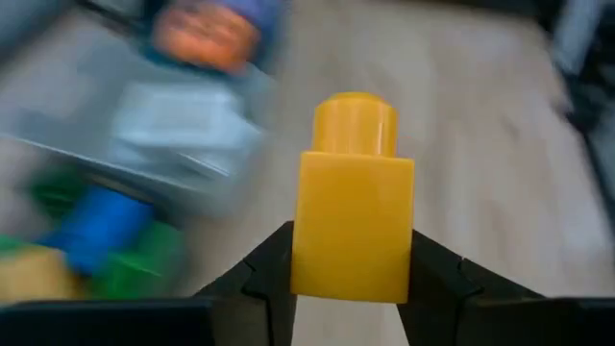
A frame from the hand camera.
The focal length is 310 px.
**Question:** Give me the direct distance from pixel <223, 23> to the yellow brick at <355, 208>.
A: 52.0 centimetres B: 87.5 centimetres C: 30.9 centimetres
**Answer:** C

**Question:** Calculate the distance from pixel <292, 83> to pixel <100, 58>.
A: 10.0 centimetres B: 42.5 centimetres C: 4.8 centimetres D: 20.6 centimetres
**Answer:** D

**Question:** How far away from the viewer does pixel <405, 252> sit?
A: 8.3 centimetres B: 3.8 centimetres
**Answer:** A

